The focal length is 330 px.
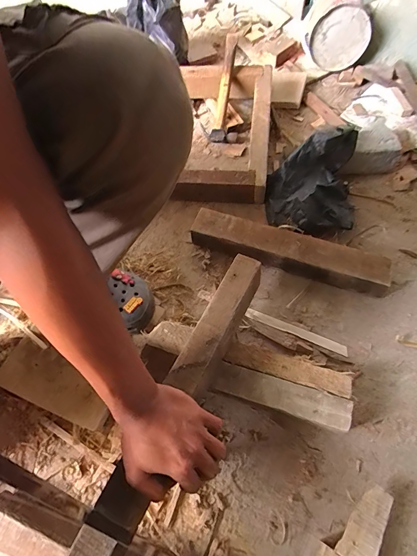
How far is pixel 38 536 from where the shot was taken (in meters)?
0.42

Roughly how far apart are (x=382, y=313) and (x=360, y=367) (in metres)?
0.11

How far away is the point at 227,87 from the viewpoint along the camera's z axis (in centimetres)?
79.5

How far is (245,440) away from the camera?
50.1cm

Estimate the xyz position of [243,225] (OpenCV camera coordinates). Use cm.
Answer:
(6.8, -10.3, 64.9)

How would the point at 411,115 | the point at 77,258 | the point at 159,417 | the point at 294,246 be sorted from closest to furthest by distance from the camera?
the point at 77,258 → the point at 159,417 → the point at 294,246 → the point at 411,115

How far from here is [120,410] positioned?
346mm

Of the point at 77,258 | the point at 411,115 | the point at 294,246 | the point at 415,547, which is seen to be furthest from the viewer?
the point at 411,115

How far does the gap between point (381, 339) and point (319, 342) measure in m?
0.10

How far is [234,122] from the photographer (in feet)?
2.70

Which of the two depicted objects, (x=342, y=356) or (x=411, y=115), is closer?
(x=342, y=356)

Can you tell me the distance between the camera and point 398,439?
0.49 metres

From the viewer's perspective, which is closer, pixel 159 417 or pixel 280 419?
pixel 159 417

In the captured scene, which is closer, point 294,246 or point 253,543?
point 253,543

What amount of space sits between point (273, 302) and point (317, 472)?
10.74 inches

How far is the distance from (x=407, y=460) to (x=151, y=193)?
51.2 cm

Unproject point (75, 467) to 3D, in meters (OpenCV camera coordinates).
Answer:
(-0.197, 0.281, 0.490)

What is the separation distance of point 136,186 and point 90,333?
5.11 inches

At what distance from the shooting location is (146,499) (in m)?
0.35

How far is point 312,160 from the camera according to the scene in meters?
0.70

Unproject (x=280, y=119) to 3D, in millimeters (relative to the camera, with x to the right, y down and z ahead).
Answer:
(185, -409, 854)

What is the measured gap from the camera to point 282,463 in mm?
483

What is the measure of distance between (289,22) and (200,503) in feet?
4.47
